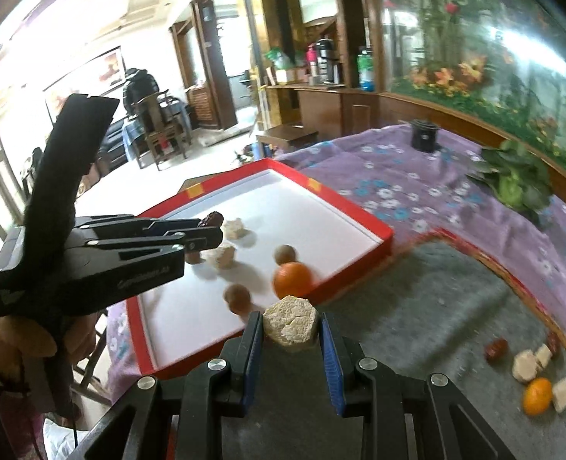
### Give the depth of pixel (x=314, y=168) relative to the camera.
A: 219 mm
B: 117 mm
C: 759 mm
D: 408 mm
D

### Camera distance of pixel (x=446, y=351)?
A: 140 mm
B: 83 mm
A

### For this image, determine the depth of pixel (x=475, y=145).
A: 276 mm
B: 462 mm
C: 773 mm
B

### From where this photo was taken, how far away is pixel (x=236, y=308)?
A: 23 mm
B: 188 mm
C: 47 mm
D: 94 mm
B

